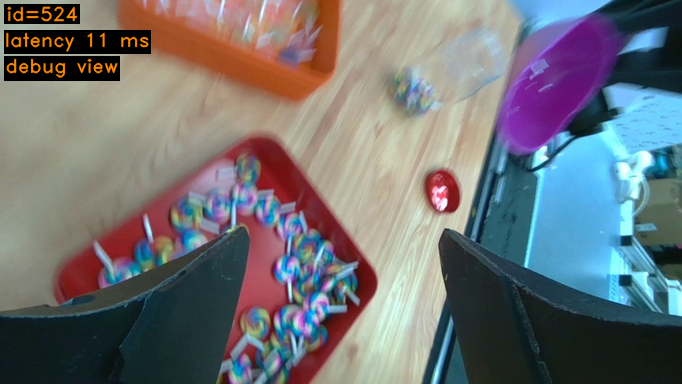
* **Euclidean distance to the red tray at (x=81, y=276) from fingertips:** 0.217 m.
